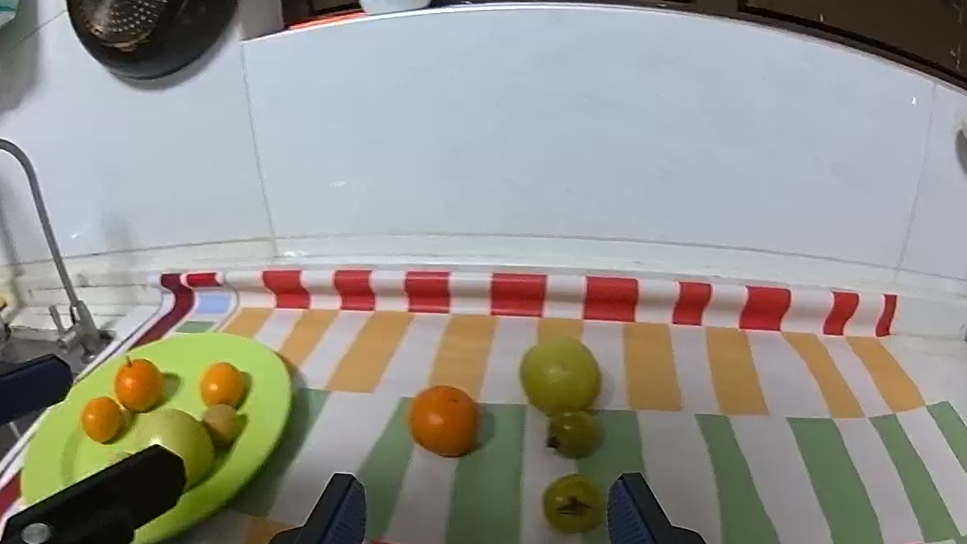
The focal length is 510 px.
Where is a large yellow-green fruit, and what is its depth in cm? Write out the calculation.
Pixel: (559, 372)
Edges: (520, 380), (599, 370)
Span in pixels = √((599 - 520)² + (380 - 370)²) = 80 px
Actual span ≈ 4.8 cm
Depth = focal length × actual span / span in pixels = 510 × 4.8 / 80 = 30.6 cm
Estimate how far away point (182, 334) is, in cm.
42.3
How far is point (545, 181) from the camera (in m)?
0.38
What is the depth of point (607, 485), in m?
0.27
